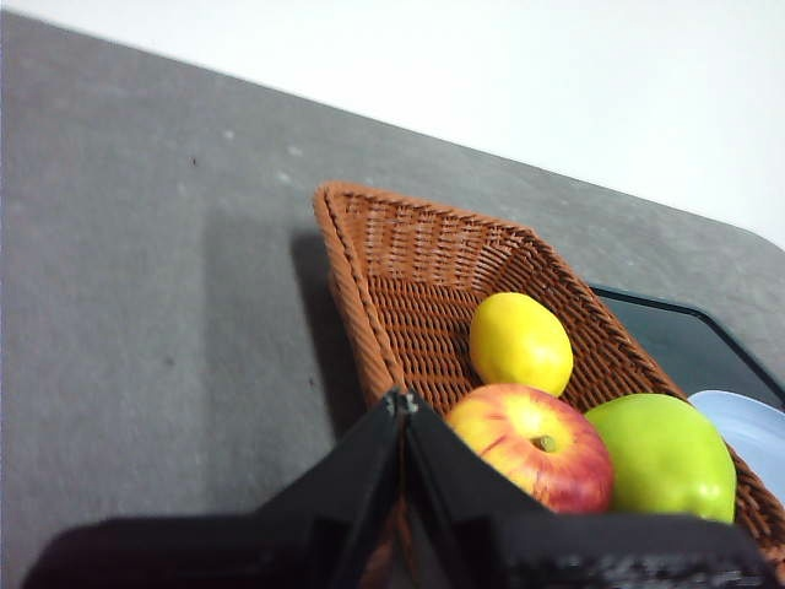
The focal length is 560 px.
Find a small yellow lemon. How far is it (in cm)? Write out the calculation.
Position in the image: (520, 342)
Edge pixels: (470, 331), (571, 351)
Span in the image = √((571 - 470)² + (351 - 331)²) = 103 px
Real span ≈ 6.0 cm
Distance = focal length · real span / span in the image = 560 · 6.0 / 103 = 32.6 cm
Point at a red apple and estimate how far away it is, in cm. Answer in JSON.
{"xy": [534, 444], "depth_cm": 22.2}
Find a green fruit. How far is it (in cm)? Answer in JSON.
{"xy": [664, 457], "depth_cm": 23.8}
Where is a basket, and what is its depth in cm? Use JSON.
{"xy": [406, 276], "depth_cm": 42.2}
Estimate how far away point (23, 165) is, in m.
0.37
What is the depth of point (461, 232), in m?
0.43
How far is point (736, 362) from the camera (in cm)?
54.7
